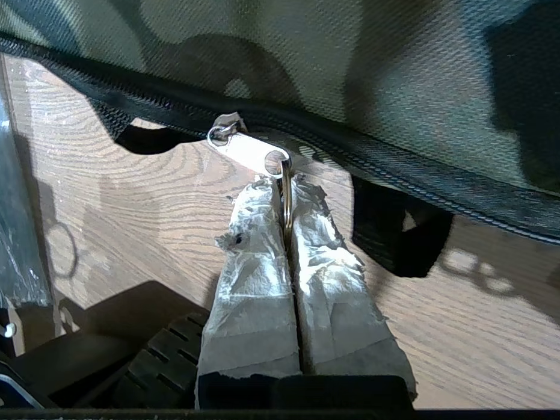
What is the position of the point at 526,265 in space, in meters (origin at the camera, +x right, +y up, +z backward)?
(0.160, -0.036, -0.264)

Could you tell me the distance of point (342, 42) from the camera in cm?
11.7

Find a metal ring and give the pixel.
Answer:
(286,204)

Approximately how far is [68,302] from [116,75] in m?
0.532

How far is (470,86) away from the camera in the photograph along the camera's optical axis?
10.9cm

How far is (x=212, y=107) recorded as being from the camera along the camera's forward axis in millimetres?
128

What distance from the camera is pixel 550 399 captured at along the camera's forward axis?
280 mm

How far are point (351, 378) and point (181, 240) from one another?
0.356 meters

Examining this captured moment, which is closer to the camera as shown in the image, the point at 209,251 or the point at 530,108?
the point at 530,108

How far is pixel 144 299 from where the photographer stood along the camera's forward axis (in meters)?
0.464

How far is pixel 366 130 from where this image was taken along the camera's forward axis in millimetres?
117

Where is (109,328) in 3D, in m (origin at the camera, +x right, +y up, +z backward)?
(-0.240, -0.167, -0.524)

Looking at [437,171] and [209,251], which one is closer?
[437,171]

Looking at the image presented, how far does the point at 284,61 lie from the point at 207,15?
1.22 inches

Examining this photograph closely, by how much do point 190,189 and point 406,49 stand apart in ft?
0.981

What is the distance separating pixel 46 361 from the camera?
41.0 cm

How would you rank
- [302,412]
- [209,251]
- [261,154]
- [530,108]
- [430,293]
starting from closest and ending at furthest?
[302,412], [530,108], [261,154], [430,293], [209,251]

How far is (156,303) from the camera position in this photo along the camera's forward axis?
1.489 feet
